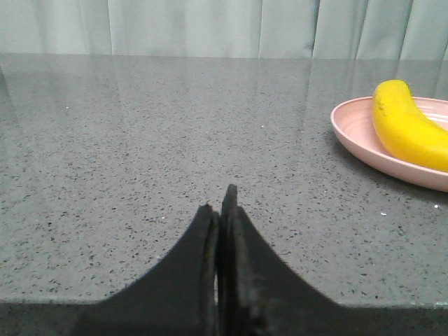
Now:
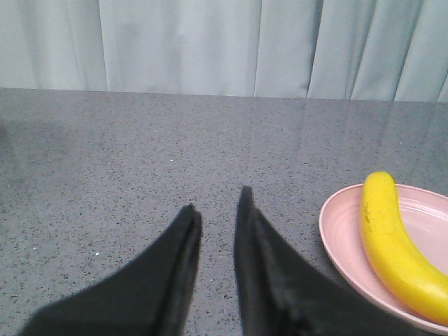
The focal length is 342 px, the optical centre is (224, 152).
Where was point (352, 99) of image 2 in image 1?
[357, 59]
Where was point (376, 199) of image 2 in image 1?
[389, 93]
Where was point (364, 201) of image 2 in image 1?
[376, 99]
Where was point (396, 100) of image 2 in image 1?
[402, 59]
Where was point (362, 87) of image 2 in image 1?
[367, 47]
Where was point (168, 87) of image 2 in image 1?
[172, 50]
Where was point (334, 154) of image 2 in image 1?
[342, 90]
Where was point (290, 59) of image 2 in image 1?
[294, 18]
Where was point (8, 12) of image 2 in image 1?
out of view
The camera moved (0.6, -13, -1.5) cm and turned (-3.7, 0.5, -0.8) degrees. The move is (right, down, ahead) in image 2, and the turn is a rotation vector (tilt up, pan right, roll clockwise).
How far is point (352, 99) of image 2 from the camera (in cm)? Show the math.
In image 1: (357, 59)
Lens distortion: small
With the camera's turn undone = (357, 59) rotated by (3.7, -0.5, 0.8) degrees = (358, 37)
Disparity in y = 37 - 99 = -62 px
Pixels from centre = 37 - 152 = -115 px
Depth = (focal length * move down - pixels from centre * move ahead) / disparity = (342 * (-13) - (-115) * (-1.5)) / (-62) = (-4446 - 172.5) / (-62) = -4618.5 / (-62) = 74.5 cm
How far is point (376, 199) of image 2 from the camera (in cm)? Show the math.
In image 1: (389, 93)
Lens distortion: small
With the camera's turn undone = (389, 93) rotated by (3.7, -0.5, 0.8) degrees = (388, 73)
Disparity in y = 73 - 199 = -126 px
Pixels from centre = 73 - 152 = -79 px
Depth = (focal length * move down - pixels from centre * move ahead) / disparity = (342 * (-13) - (-79) * (-1.5)) / (-126) = (-4446 - 118.5) / (-126) = -4564.5 / (-126) = 36.2 cm
